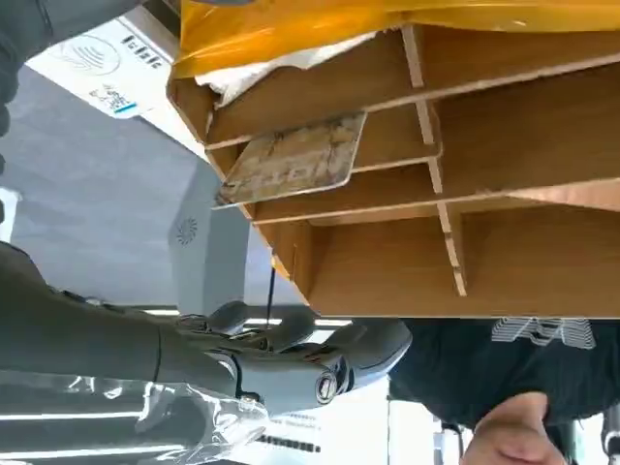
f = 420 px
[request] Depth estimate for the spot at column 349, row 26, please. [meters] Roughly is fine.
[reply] I'd estimate 0.14 m.
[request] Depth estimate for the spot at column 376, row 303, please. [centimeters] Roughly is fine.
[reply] The camera is 26 cm from the spot at column 376, row 303.
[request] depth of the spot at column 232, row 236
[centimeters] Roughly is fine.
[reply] The spot at column 232, row 236 sits about 142 cm away.
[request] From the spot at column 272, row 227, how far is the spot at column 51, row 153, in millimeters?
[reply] Best guess: 2167 mm.
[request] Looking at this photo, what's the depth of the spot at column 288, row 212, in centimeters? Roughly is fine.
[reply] It's 22 cm away.
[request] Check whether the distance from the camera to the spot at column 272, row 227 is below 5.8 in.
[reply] nope
